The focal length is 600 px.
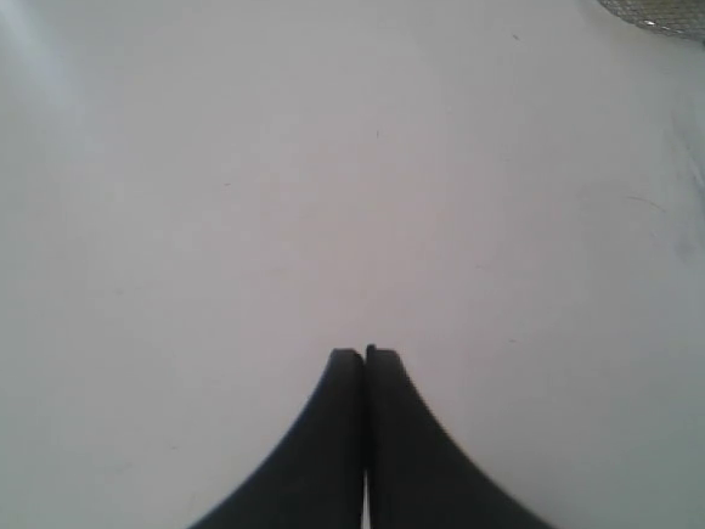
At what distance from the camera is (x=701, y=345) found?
23.5cm

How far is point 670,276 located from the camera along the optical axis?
0.839 feet

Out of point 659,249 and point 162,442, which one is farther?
point 659,249

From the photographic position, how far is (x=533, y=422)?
22.2 cm

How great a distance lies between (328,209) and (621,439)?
16.2 cm

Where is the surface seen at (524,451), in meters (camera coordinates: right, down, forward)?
(0.061, 0.066, 0.216)

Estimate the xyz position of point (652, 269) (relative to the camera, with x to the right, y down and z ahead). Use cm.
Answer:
(12.9, 0.2, 25.9)

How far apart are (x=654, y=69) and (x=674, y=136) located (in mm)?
60

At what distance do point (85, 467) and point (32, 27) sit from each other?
1.185 ft

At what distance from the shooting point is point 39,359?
26.0cm

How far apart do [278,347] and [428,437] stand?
17.3 cm

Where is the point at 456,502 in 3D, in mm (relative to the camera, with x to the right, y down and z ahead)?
(12, 27, 69)

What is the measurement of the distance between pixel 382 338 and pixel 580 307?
0.273ft

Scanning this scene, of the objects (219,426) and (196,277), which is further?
(196,277)

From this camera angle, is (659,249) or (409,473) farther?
(659,249)

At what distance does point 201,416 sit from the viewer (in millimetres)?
236

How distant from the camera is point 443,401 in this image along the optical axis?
0.755ft

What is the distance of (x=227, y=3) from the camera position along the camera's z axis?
440mm

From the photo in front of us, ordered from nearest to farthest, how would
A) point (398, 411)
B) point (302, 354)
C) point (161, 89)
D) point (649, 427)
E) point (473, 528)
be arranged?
point (473, 528)
point (398, 411)
point (649, 427)
point (302, 354)
point (161, 89)

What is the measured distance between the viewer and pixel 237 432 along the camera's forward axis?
231 mm

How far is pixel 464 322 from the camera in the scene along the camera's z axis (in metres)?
0.251

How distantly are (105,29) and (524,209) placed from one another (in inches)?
13.12

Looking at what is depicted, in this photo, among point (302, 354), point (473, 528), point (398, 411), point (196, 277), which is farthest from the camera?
point (196, 277)
